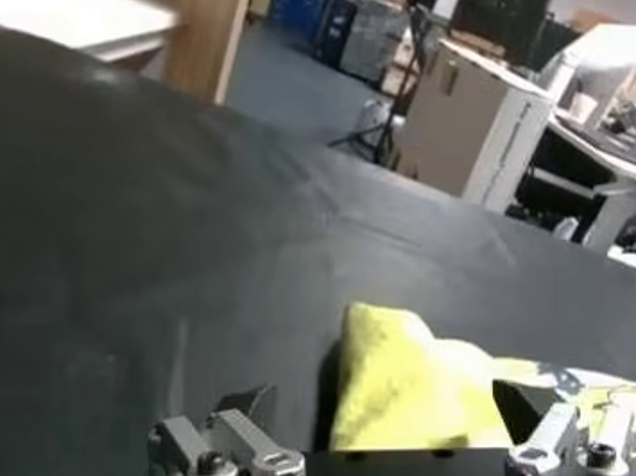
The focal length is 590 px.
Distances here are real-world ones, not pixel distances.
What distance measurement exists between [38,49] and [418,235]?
1.289ft

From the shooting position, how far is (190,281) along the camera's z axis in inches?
12.37

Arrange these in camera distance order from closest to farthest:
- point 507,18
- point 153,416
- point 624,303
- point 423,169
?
1. point 153,416
2. point 624,303
3. point 423,169
4. point 507,18

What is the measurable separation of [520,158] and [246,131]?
82.6cm

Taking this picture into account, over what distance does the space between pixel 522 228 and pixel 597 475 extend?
0.484 m

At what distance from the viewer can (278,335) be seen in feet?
0.973

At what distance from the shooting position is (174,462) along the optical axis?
0.171 metres

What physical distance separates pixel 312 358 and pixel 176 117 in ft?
1.064

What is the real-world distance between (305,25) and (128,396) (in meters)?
7.325

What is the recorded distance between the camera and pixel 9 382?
0.218 metres

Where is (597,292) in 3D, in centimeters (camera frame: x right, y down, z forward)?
(25.6, 5.0, 51.7)

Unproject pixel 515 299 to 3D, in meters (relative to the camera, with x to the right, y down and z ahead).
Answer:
(0.151, 0.047, 0.437)

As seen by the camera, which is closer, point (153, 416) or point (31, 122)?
point (153, 416)

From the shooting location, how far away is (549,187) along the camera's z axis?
3.838 meters

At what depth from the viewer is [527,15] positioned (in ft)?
6.724

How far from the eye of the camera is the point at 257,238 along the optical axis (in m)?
0.384

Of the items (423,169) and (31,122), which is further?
(423,169)

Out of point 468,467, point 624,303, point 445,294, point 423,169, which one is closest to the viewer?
point 468,467

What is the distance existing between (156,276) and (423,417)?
0.515ft

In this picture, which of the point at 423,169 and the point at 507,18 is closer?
the point at 423,169

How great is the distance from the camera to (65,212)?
33.4cm

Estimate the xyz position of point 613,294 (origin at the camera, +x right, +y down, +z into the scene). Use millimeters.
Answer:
(277, 53, 528)

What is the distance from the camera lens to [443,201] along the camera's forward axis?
0.595 meters
